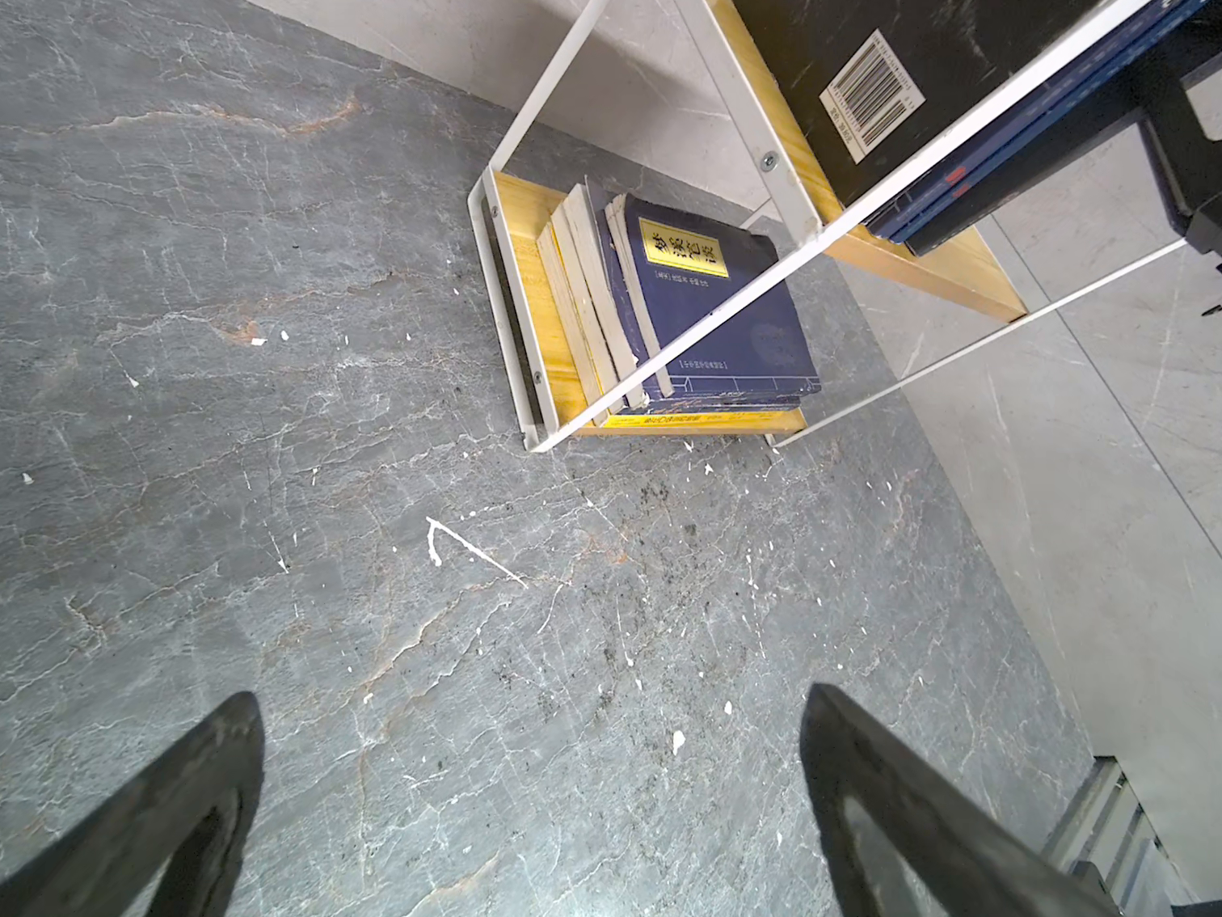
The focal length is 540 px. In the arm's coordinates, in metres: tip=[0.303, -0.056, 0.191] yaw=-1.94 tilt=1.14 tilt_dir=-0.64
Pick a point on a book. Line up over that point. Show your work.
Book: pixel (1136, 35)
Where the gripper would land: (319, 778)
Offset right in the image: about 0.155 m
Offset up in the image: about 0.183 m
Image right, in the arm's axes = (cos(yaw), sin(yaw)) = (cos(-1.94), sin(-1.94)) = (-0.361, -0.933)
Image up, in the arm's axes = (-sin(yaw), cos(yaw)) = (0.933, -0.361)
Move = offset right * image right + offset up * image up = 0.155 * (-0.361, -0.933) + 0.183 * (0.933, -0.361) = (0.115, -0.211) m
New position = tip + move = (0.303, -0.056) + (0.115, -0.211) = (0.418, -0.267) m
Distance to move = sqrt(0.115^2 + (-0.211)^2) = 0.240 m
Lined up already (within 0.02 m)? 0.240 >= 0.02, so no
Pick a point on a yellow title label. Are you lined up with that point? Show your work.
Yellow title label: pixel (673, 247)
Where the gripper would land: (319, 778)
Offset right in the image: about 0.149 m
Offset up in the image: about 0.285 m
Image right, in the arm's axes = (cos(yaw), sin(yaw)) = (cos(-1.94), sin(-1.94)) = (-0.361, -0.933)
Image up, in the arm's axes = (-sin(yaw), cos(yaw)) = (0.933, -0.361)
Move = offset right * image right + offset up * image up = 0.149 * (-0.361, -0.933) + 0.285 * (0.933, -0.361) = (0.212, -0.242) m
New position = tip + move = (0.303, -0.056) + (0.212, -0.242) = (0.515, -0.298) m
Distance to move = sqrt(0.212^2 + (-0.242)^2) = 0.322 m
Lined up (within 0.02 m)? 0.322 >= 0.02, so no
